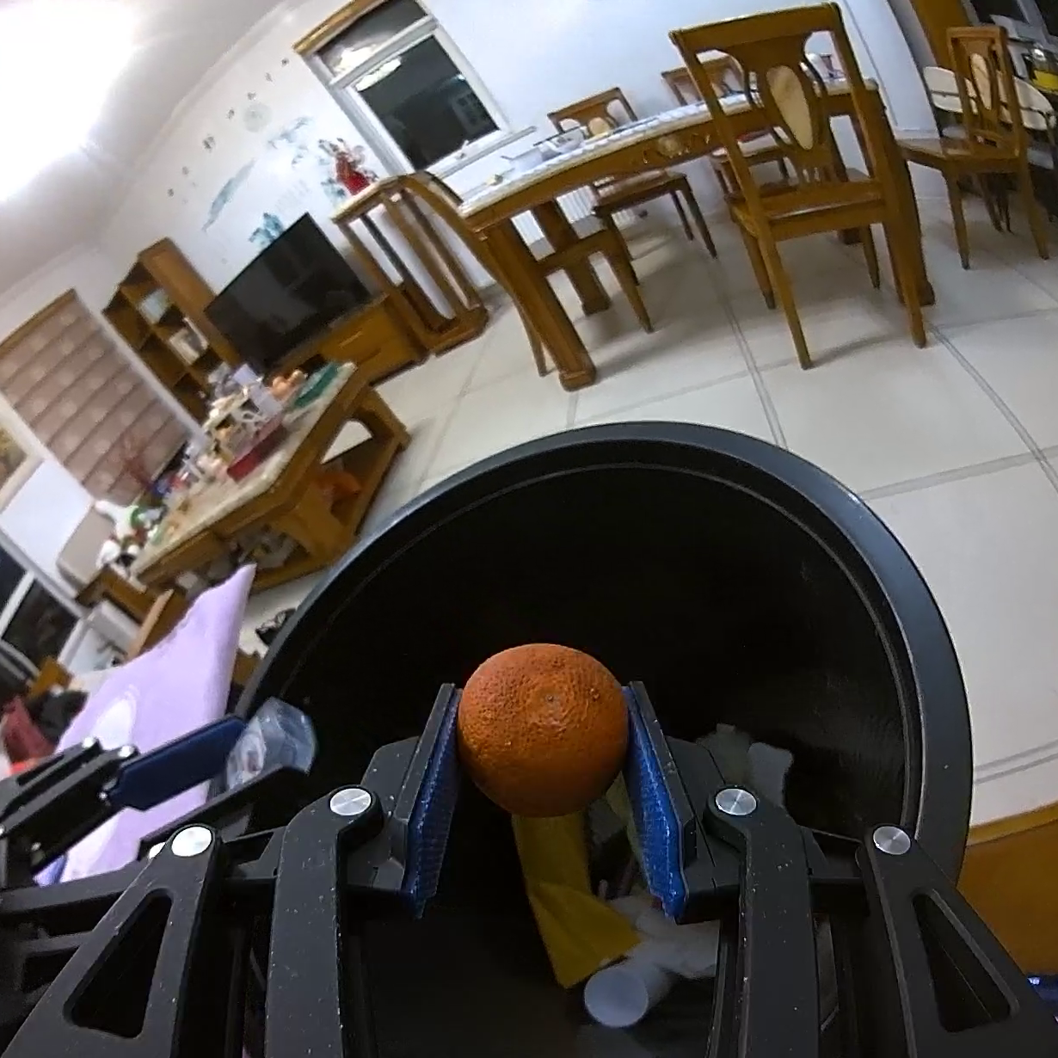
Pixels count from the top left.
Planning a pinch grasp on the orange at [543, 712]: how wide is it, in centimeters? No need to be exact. Around 3 cm, I'd say.
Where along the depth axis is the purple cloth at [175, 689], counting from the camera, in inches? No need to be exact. 11 in or so.
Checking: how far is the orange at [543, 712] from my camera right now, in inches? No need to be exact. 4 in.
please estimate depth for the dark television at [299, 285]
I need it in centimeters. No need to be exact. I'd say 274 cm.
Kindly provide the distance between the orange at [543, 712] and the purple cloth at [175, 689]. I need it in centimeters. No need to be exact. Somewhere around 31 cm.
